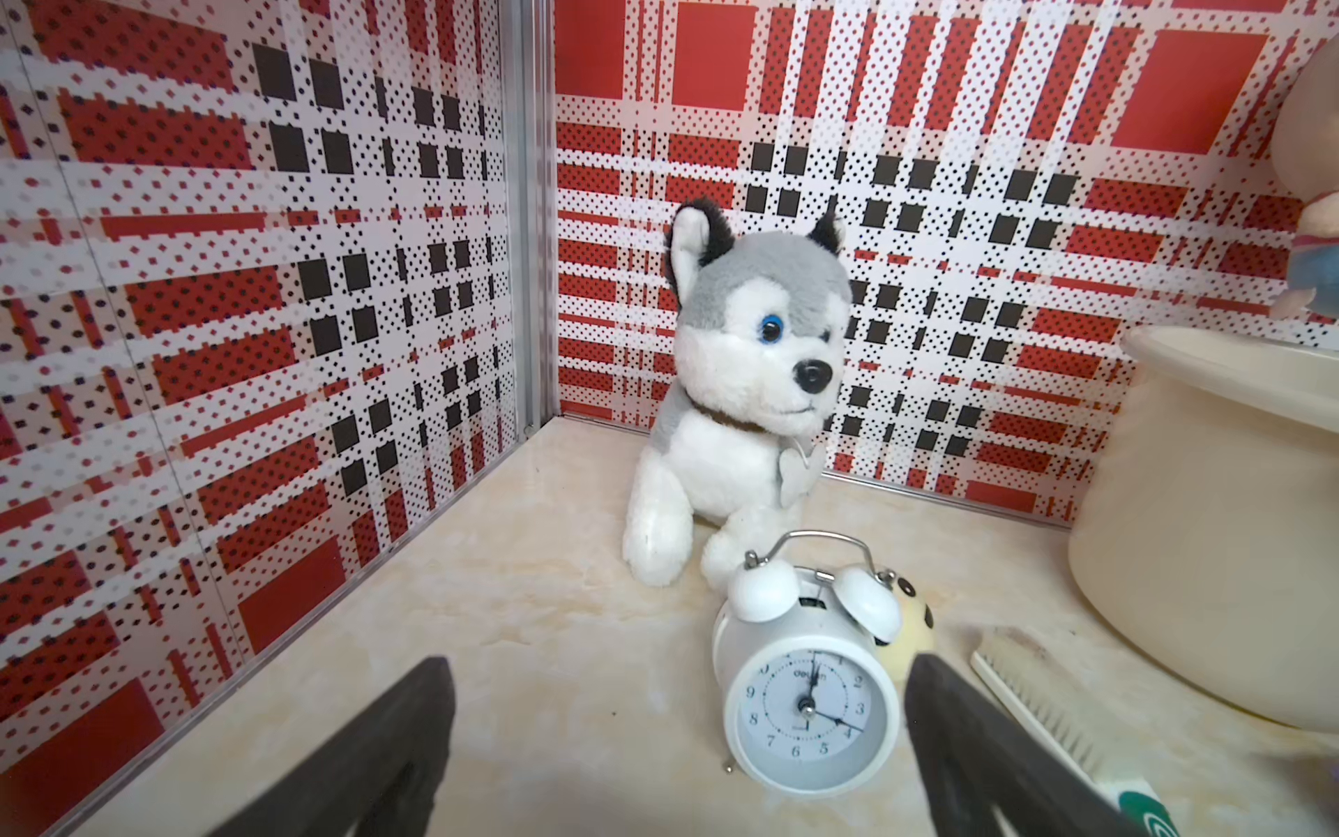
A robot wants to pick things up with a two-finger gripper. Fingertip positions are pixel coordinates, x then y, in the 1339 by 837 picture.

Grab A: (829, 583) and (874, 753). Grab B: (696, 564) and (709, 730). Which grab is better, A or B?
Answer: A

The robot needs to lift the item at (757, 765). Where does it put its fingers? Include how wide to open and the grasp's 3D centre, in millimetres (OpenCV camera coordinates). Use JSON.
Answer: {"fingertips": [[710, 637], [906, 659]], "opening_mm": 88, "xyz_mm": [59, 98, 211]}

